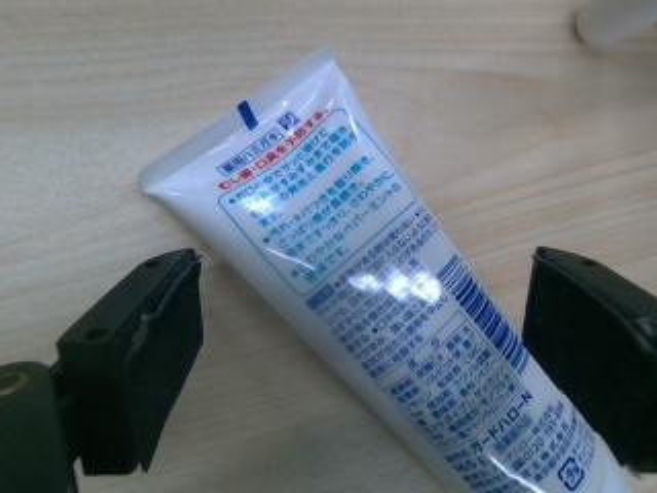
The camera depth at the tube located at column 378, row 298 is 10.7 cm.
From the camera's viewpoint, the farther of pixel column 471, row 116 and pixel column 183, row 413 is pixel column 471, row 116.
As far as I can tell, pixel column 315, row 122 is 11.6 cm from the camera.
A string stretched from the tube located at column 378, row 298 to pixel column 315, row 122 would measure 4.8 cm.
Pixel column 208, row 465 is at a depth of 12.1 cm.
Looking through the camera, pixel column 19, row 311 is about 10.7 cm away.
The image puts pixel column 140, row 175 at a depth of 11.5 cm.
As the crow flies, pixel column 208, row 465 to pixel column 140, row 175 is 8.1 cm.
